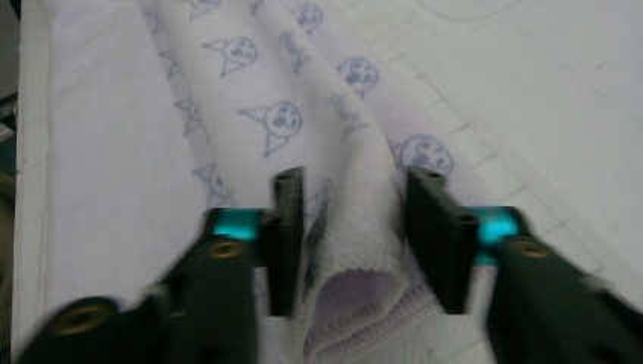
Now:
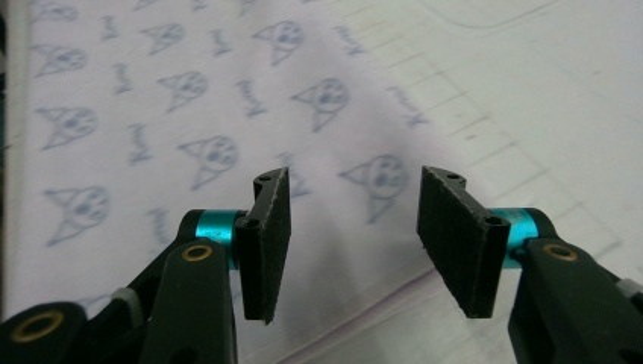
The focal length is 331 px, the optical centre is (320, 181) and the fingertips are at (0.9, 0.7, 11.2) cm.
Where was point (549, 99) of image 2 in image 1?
[541, 100]
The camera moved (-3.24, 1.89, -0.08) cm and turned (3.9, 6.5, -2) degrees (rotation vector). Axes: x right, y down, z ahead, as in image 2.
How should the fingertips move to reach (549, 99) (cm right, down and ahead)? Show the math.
Match in image 1: (541, 100)
Lens distortion: small
Without the rotation = (541, 100) rotated by (-3.9, -6.5, 2) degrees = (490, 134)
Shift in x = 490 - 549 = -59 px
Pixels from centre = 490 - 320 = 170 px
Depth = (focal length · move right - pixels from centre · move ahead) / shift = (331 · (-3.24) - 170 · (-0.08)) / (-59) = (-1072.44 - (-13.6)) / (-59) = -1058.84 / (-59) = 17.9 cm
Right of the camera ≈ 12.5 cm
Down from the camera ≈ -4.5 cm
From the fingertips = (right, down, depth) - fingertips = (12.5, -4.5, 17.9) - (0.9, 0.7, 11.2) = (11.6, -5.2, 6.7) cm
Between the fingers? no
